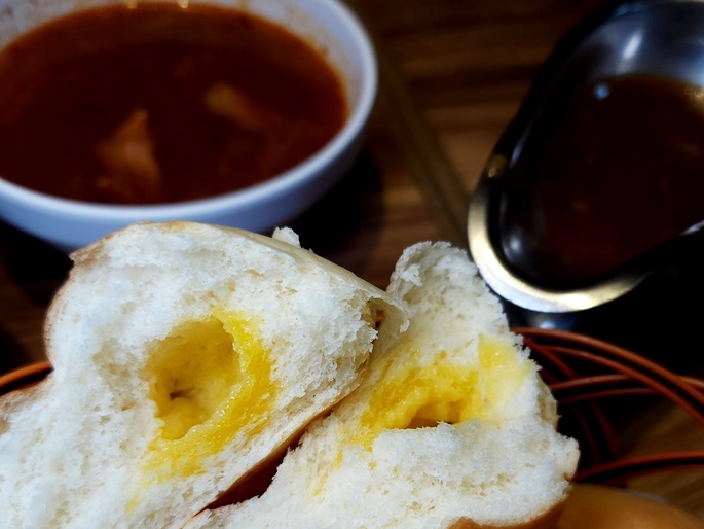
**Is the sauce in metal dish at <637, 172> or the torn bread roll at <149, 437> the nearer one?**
torn bread roll

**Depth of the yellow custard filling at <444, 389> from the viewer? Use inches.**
7.0

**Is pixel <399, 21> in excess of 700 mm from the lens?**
Nope.

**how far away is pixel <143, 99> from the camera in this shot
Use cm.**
27.3

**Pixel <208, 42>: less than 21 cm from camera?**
Nope.

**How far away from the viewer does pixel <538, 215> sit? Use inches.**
10.5

